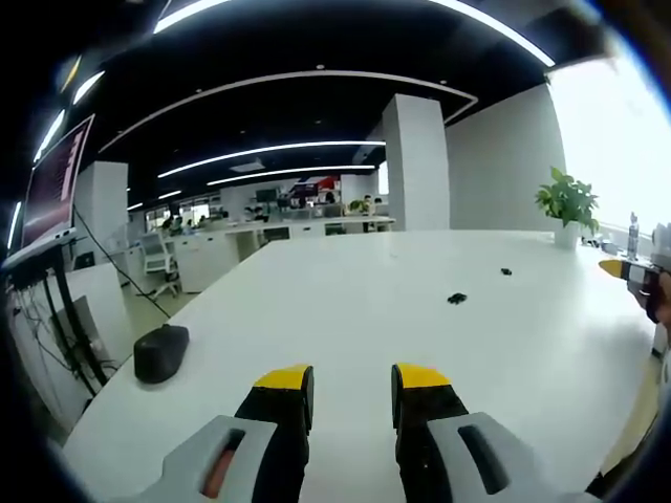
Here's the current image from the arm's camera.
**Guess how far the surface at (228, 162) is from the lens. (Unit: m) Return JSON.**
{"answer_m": 4.65}

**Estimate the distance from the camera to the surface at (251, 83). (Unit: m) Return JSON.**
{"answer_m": 1.95}

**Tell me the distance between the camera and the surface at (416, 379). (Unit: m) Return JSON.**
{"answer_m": 0.08}

